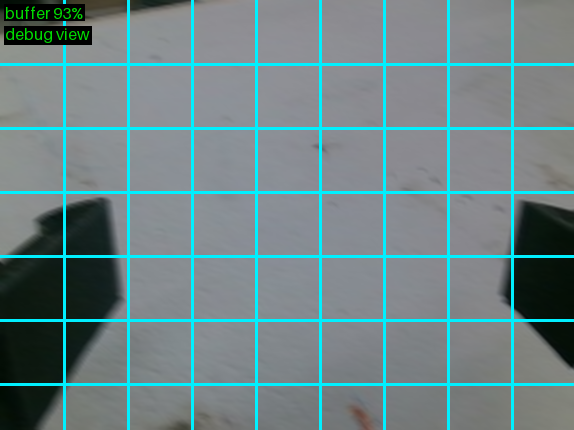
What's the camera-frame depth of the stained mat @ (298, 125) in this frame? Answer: 0.238 m
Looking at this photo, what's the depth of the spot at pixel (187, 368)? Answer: 0.128 m
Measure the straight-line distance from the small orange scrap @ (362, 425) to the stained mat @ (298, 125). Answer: 0.162 m
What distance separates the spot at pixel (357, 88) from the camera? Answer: 0.276 m
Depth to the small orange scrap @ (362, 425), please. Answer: 0.119 m
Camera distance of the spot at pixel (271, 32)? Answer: 0.346 m
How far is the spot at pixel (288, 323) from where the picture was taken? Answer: 0.142 m
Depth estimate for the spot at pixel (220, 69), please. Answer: 0.288 m
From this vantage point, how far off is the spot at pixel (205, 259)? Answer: 0.161 m
